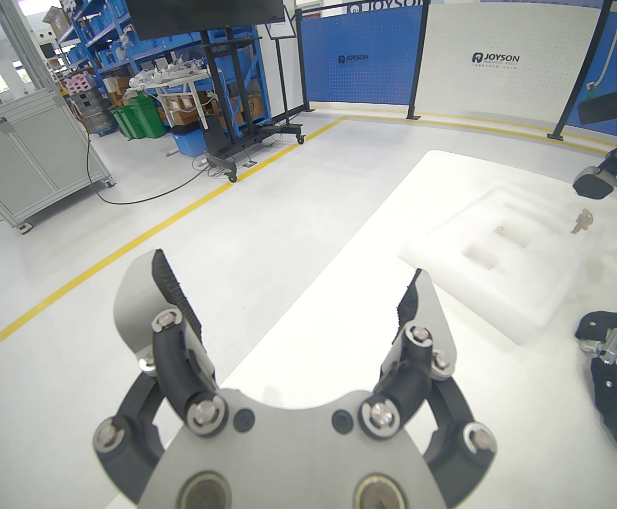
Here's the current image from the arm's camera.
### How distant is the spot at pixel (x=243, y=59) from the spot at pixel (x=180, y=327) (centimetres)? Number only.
310.1

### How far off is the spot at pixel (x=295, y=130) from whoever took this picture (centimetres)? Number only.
243.7

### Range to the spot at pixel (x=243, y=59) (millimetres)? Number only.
2304

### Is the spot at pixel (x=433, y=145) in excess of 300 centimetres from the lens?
Nope.

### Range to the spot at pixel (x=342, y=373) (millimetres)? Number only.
266

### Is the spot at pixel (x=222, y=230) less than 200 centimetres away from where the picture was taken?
Yep.

